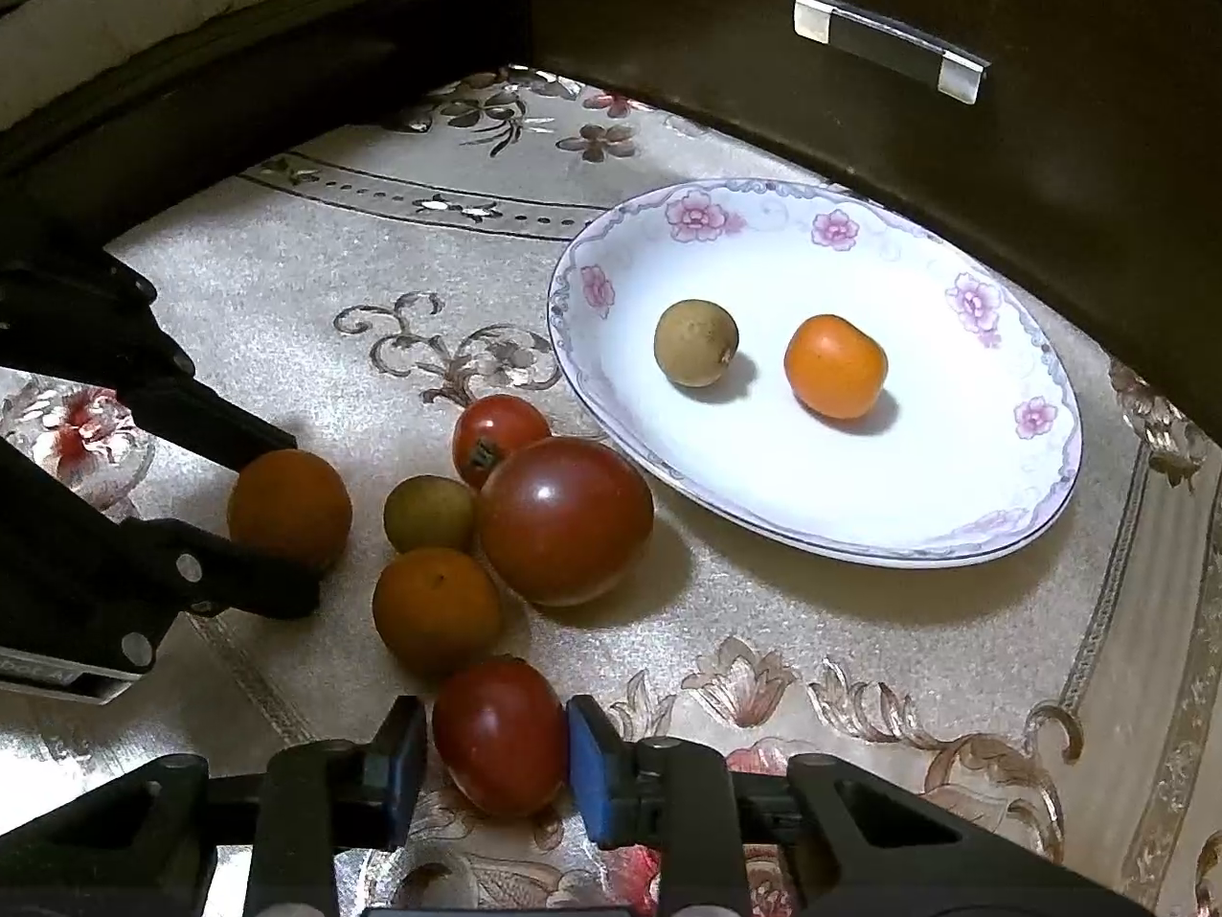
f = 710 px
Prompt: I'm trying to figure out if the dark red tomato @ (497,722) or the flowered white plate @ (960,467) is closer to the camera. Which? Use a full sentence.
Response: Out of the dark red tomato @ (497,722) and the flowered white plate @ (960,467), closest to the camera is the dark red tomato.

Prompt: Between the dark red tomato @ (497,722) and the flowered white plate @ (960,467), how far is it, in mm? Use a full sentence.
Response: Measured in 3D, the distance from the flowered white plate @ (960,467) to the dark red tomato @ (497,722) is 167mm.

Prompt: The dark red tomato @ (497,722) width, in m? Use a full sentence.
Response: A grasp on the dark red tomato @ (497,722) requires a jaw opening of about 0.026m.

